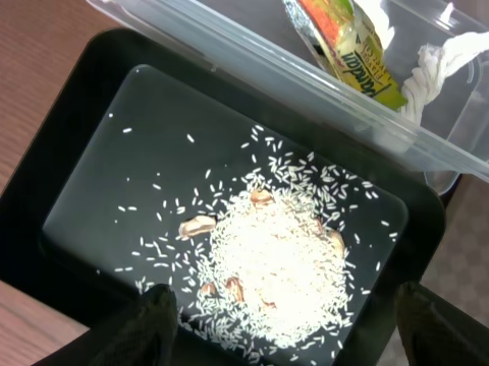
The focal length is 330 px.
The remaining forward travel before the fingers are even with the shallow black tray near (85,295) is 109 mm.
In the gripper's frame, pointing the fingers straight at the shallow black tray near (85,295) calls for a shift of 146 mm to the left and 108 mm down.
